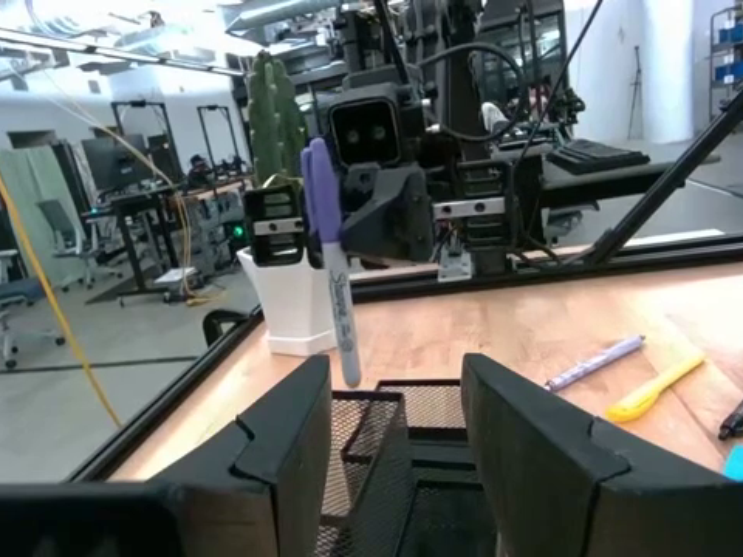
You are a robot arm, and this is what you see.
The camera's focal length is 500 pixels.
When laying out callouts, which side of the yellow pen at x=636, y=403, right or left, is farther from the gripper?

Right.

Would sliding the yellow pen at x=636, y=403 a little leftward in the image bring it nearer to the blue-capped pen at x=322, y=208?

Yes.

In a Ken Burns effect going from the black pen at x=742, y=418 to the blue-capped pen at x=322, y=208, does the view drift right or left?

Left.

